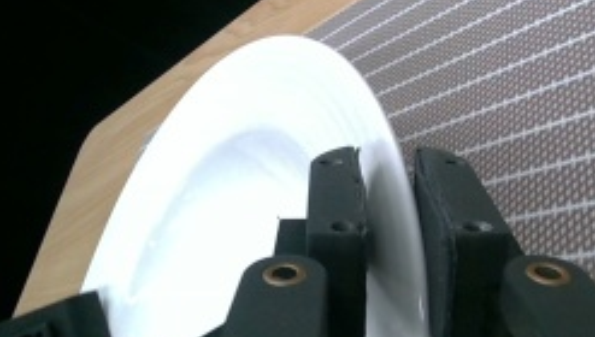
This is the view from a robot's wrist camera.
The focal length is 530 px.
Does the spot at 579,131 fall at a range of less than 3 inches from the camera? no
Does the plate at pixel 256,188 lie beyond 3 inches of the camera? yes
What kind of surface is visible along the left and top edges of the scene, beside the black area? It is a light brown surface that looks like wood.
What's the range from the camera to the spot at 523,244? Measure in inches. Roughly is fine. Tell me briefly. Around 5 inches.
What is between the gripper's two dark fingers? The rim of a white plate
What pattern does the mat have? It has light stripes across a greyish-brown woven-looking texture.
